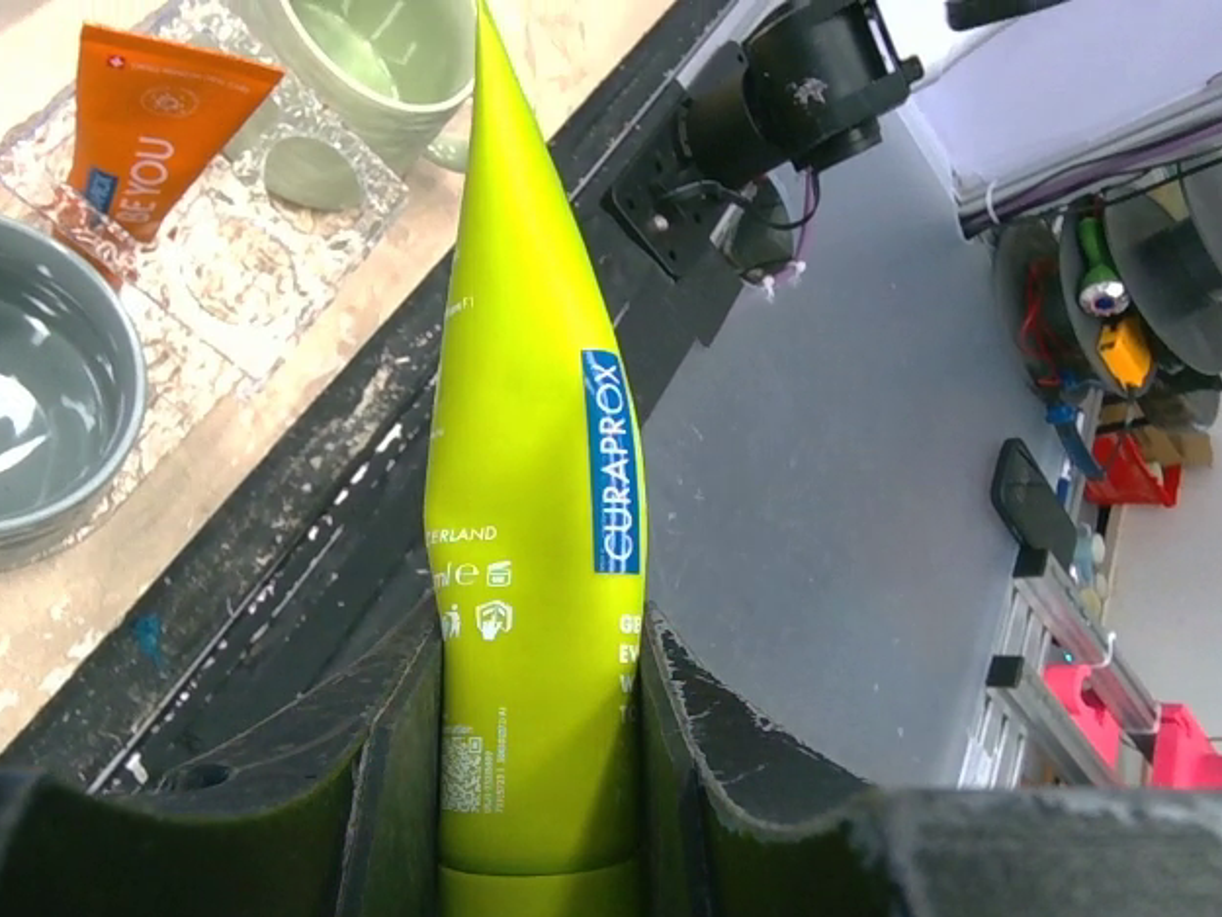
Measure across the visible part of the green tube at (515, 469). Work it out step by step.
True size ≈ 3.2 cm
Edges: (429, 469), (640, 469)
Apparent size = 640 − 429 = 211 px
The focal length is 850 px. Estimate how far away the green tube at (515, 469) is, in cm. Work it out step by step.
Distance from the camera = focal length × true size ÷ apparent size = 850 × 3.2 ÷ 211 = 12.9 cm
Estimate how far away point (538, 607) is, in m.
0.112
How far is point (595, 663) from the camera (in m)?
0.110
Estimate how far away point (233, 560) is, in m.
0.346
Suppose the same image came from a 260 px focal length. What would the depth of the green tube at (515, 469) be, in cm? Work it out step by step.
Distance from the camera = focal length × true size ÷ apparent size = 260 × 3.2 ÷ 211 = 3.9 cm
